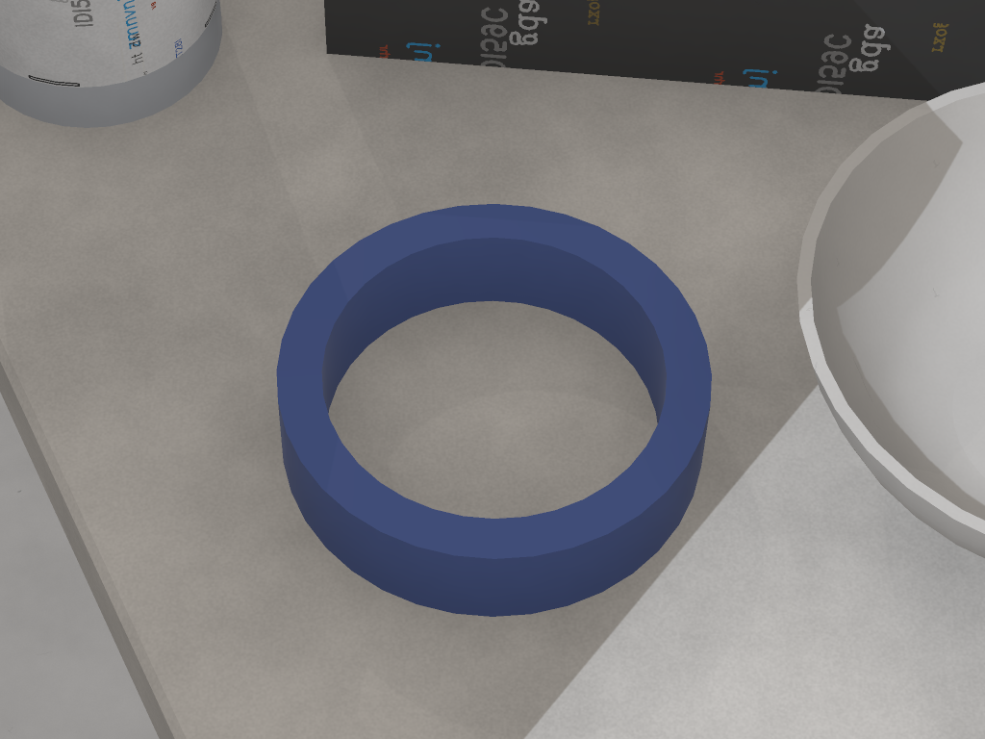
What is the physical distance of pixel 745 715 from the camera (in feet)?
1.80

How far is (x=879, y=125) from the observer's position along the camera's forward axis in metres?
0.65

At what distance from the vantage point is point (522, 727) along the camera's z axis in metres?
0.55

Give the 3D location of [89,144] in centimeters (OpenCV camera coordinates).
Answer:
(-9.9, -5.5, 63.7)

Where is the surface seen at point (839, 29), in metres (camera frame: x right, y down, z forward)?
(0.085, -0.083, 0.631)

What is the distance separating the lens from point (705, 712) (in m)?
0.55

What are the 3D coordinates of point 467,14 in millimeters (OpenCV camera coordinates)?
(-6, -88, 639)

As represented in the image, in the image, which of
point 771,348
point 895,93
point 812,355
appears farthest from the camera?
point 895,93

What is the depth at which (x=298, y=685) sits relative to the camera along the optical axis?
1.807ft

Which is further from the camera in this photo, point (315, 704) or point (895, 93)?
point (895, 93)

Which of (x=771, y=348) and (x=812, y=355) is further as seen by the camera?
(x=771, y=348)

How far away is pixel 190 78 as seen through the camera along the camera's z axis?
64.5 cm

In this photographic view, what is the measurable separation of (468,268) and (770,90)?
0.10 m

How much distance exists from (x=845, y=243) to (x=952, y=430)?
50mm

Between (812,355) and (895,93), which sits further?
(895,93)

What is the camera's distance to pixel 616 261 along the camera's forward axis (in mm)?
588

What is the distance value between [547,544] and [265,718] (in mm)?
70

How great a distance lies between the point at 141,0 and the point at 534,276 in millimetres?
114

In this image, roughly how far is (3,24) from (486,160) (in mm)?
121

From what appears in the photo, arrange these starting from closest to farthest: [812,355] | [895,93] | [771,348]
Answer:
[812,355] → [771,348] → [895,93]

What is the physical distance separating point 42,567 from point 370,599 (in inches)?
43.38

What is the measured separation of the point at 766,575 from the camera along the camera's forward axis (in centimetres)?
56.8

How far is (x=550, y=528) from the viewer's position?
546mm
